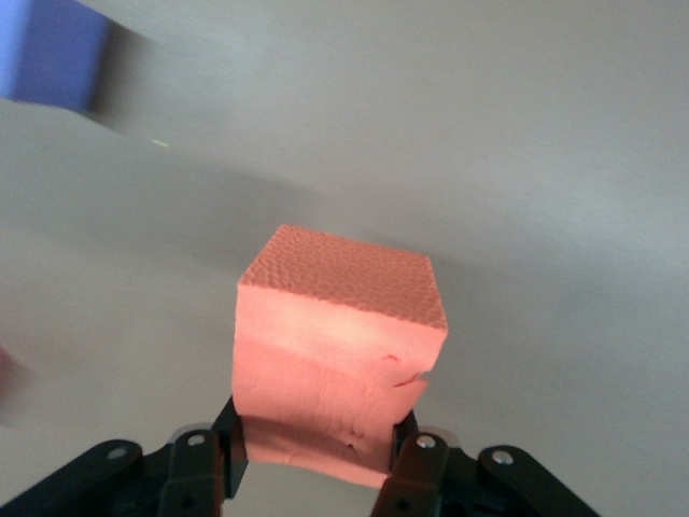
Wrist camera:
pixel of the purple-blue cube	column 48, row 53
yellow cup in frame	no
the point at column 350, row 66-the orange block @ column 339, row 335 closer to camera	orange block @ column 339, row 335
